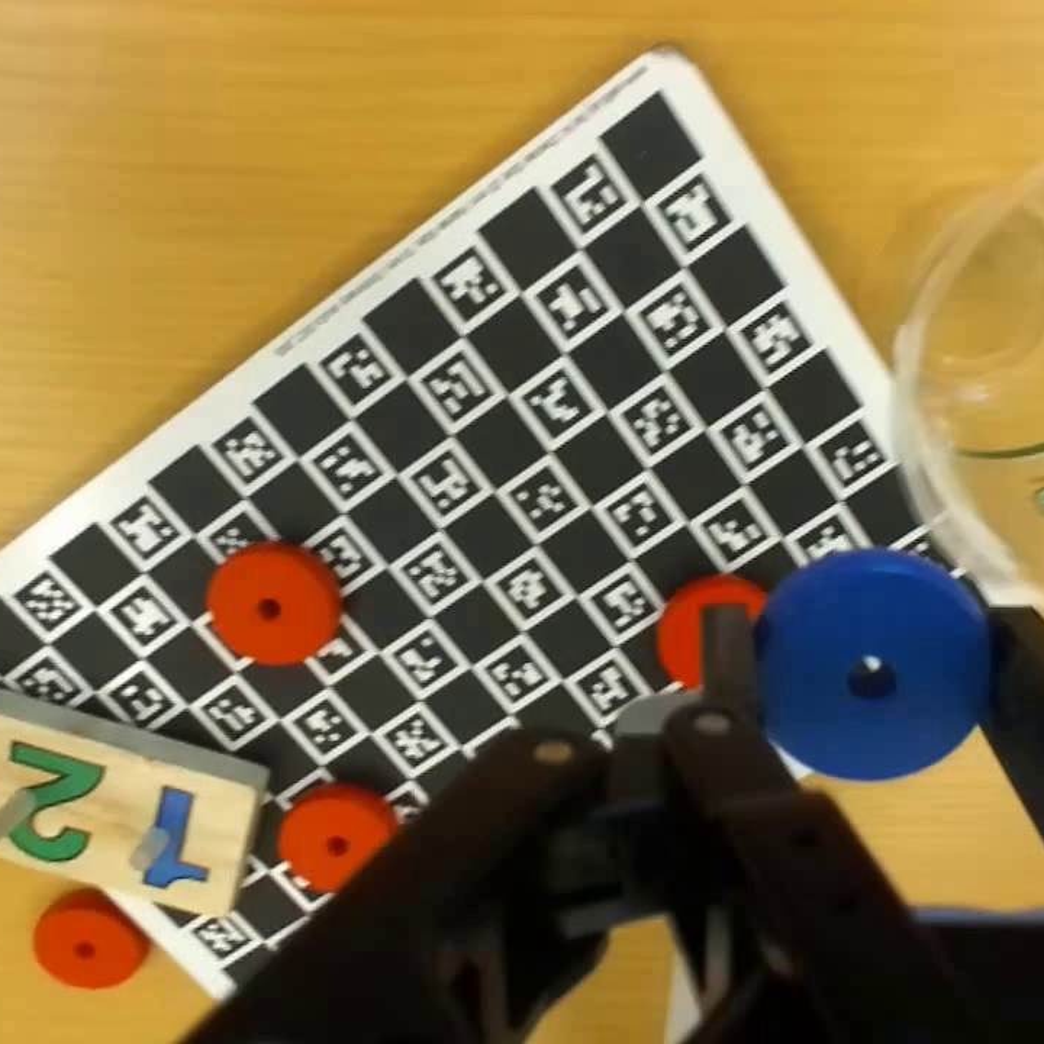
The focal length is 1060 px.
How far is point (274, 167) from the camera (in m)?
0.282
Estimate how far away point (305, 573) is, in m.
0.303
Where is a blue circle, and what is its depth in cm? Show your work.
Location: (863, 593)
Endpoints: (872, 548), (872, 780)
Apparent size = 780 - 548 = 232 px
Physical size: about 3.7 cm
Depth = focal length * physical size / apparent size = 1060 * 3.7 / 232 = 16.9 cm
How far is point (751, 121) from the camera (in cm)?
28.2
